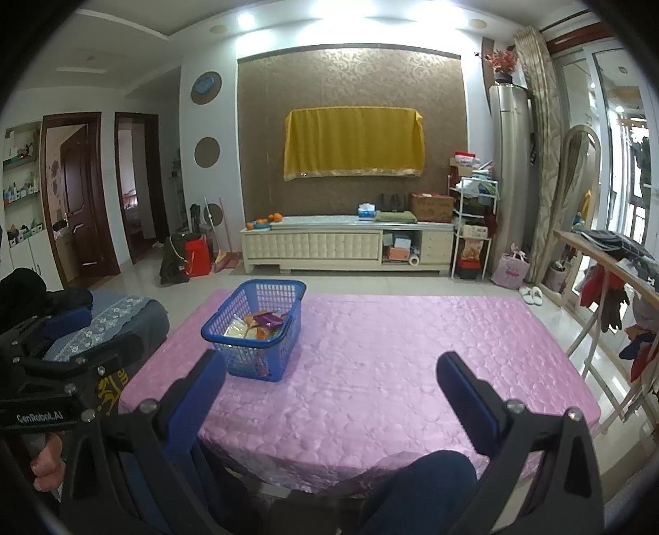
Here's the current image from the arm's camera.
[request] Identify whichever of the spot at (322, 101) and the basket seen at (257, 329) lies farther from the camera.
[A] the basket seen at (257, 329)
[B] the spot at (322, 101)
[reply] B
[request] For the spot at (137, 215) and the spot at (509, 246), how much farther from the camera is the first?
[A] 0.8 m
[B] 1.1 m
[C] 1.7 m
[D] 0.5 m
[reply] C
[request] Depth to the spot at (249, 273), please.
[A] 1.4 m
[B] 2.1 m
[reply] B
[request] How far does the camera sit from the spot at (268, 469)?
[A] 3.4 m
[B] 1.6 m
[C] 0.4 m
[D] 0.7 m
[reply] C
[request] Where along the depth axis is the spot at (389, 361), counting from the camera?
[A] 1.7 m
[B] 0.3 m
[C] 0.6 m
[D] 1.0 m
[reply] C
